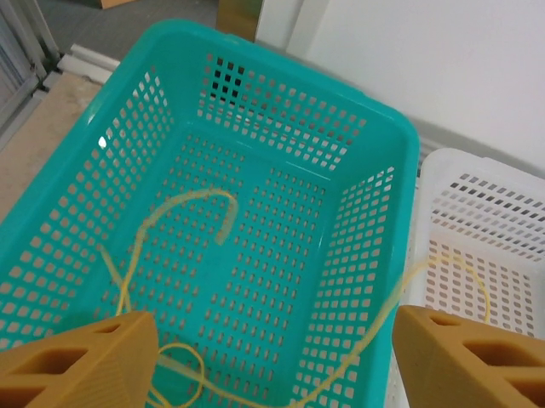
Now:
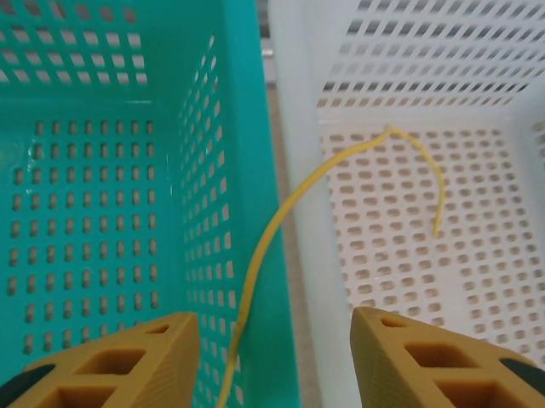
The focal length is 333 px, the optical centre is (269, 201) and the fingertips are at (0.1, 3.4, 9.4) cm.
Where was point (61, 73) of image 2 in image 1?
[298, 151]
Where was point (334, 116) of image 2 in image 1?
[433, 228]
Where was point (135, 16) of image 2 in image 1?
[352, 142]
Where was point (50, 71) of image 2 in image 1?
[293, 148]
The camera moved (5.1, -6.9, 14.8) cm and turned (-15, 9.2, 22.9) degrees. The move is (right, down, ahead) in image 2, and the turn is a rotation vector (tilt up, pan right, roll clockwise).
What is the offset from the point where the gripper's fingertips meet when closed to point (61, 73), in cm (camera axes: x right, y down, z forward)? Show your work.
Match in image 1: (298, 151)
Lens distortion: small
With the camera's turn undone = (298, 151) rotated by (15, -9.2, -22.9) degrees = (204, 61)
Disparity in x = 204 - 61 = 143 px
Pixels from centre = 204 - 269 = -65 px
Depth = (focal length * move right - pixels from centre * move ahead) / disparity = (333 * 5.1 - (-65) * 14.8) / 143 = (1698.3 - (-962)) / 143 = 2660.3 / 143 = 18.6 cm
Right of the camera ~ -11.7 cm
Down from the camera ~ -7.3 cm
Offset = (right, down, depth) - fingertips = (-11.7, -7.3, 18.6) - (0.1, 3.4, 9.4) = (-11.8, -10.7, 9.2) cm
Is that point where the fingertips would close? no
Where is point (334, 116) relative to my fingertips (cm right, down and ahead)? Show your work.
Match in image 1: (433, 228)
Lens distortion: small
With the camera's turn undone = (433, 228) rotated by (15, -9.2, -22.9) degrees = (357, 89)
Disparity in y = 89 - 116 = -27 px
Pixels from centre = 89 - 201 = -112 px
Depth = (focal length * move down - pixels from centre * move ahead) / disparity = (333 * (-6.9) - (-112) * 14.8) / (-27) = (-2297.7 - (-1657.6)) / (-27) = -640.1 / (-27) = 23.7 cm
Right of the camera = (x - centre x) * depth / focal length = (334 - 269) * 23.7 / 333 = 4.6 cm
Down from the camera = (y - centre y) * depth / focal length = (116 - 201) * 23.7 / 333 = -6.0 cm
Offset = (right, down, depth) - fingertips = (4.6, -6.0, 23.7) - (0.1, 3.4, 9.4) = (4.5, -9.4, 14.3) cm
Is that point where the fingertips would close? no
